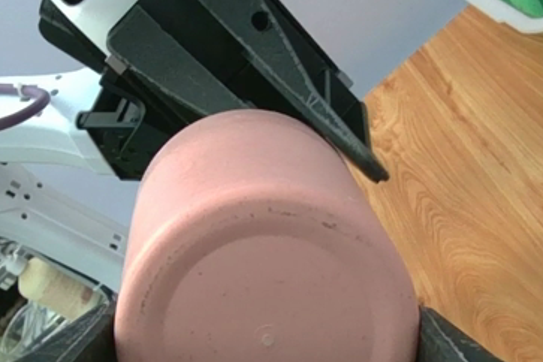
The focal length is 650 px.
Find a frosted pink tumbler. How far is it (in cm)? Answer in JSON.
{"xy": [267, 317], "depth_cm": 12.3}
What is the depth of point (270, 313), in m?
0.122
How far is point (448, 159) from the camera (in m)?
0.678
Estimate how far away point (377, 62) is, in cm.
89.8
